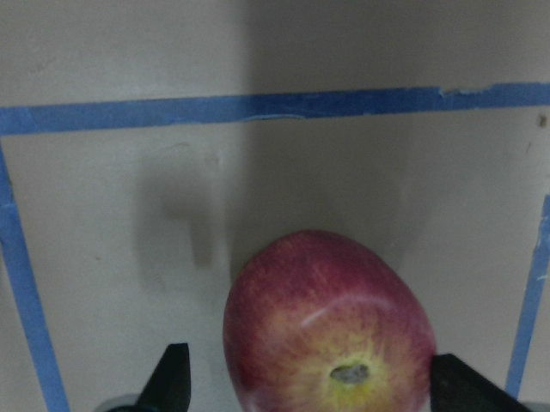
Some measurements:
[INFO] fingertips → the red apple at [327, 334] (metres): 0.034
